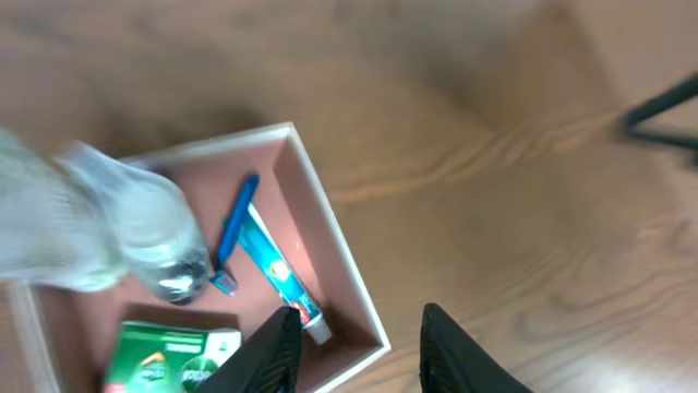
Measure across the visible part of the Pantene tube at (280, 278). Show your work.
Physical size ≈ 13.2 cm
Opposite edges: (244, 221), (322, 343)
Apparent size = sqrt((322 - 244)^2 + (343 - 221)^2) = 145 px
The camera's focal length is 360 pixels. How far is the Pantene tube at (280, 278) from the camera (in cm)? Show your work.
Depth = focal length * physical size / apparent size = 360 * 13.2 / 145 = 32.8 cm
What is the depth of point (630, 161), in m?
0.62
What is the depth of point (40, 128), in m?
0.30
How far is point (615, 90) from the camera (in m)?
0.68
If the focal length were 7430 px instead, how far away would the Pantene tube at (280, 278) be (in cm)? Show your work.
Depth = focal length * physical size / apparent size = 7430 * 13.2 / 145 = 676.4 cm
